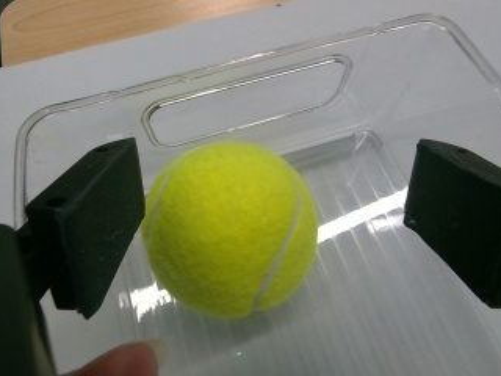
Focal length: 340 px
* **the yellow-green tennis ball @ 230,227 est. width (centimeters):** 6.2
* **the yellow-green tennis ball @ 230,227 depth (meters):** 0.111
